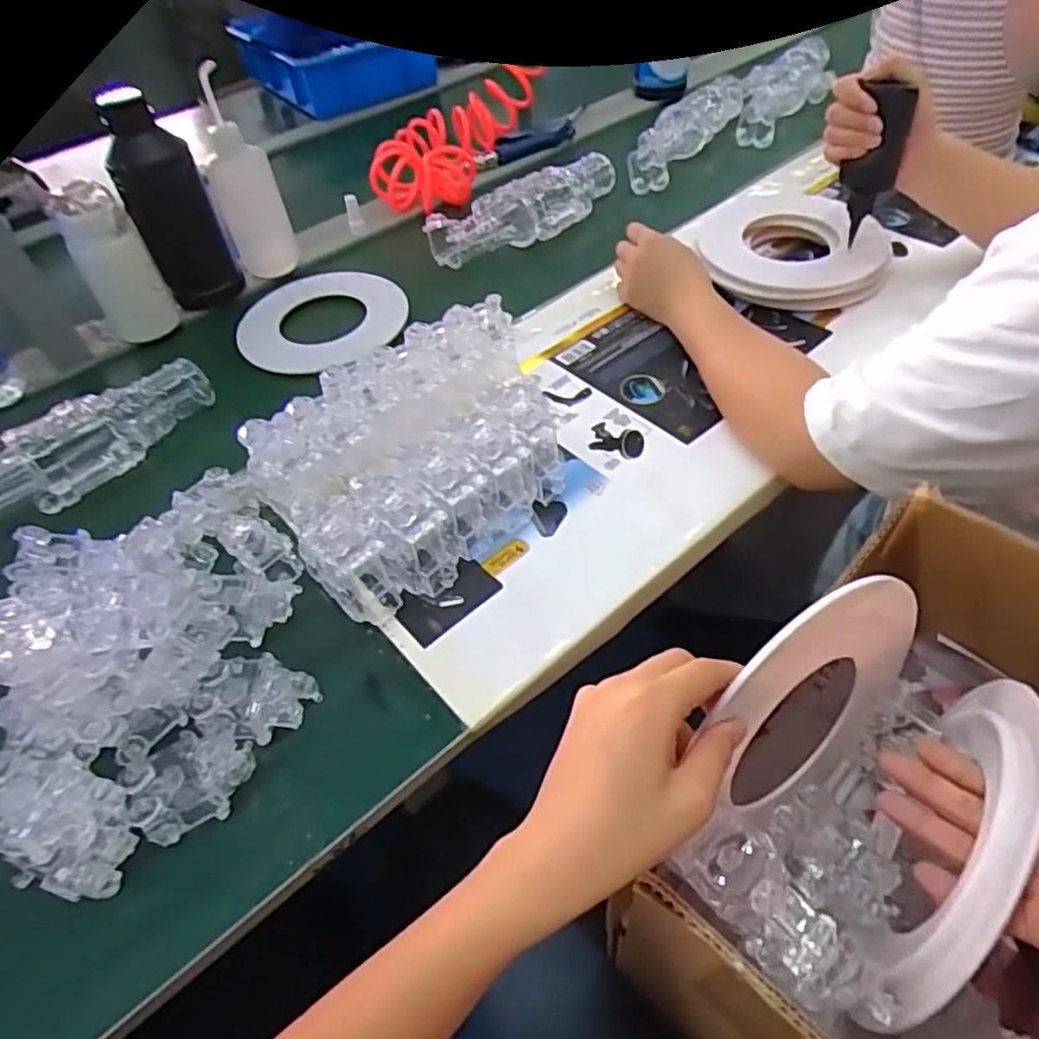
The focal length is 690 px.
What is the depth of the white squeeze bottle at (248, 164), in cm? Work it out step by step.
Opposite edges: (200, 66), (276, 279)
Real size ≈ 25.6 cm
Apparent size = √((276 - 200)² + (279 - 66)²) = 226 px
Distance = focal length · real size / apparent size = 690 · 25.6 / 226 = 78.2 cm
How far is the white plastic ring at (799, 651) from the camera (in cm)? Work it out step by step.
Opposite edges: (907, 584), (683, 853)
Real size ≈ 18.4 cm
Apparent size = √((907 - 683)² + (853 - 584)²) = 350 px
Distance = focal length · real size / apparent size = 690 · 18.4 / 350 = 36.3 cm
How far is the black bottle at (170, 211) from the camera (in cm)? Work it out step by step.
Opposite edges: (113, 86), (218, 305)
Real size ≈ 25.6 cm
Apparent size = √((218 - 113)² + (305 - 86)²) = 243 px
Distance = focal length · real size / apparent size = 690 · 25.6 / 243 = 72.7 cm
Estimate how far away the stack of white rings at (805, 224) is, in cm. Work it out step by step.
Opposite edges: (693, 241), (891, 259)
Real size ≈ 22.0 cm
Apparent size = √((891 - 693)² + (259 - 241)²) = 199 px
Distance = focal length · real size / apparent size = 690 · 22.0 / 199 = 76.3 cm
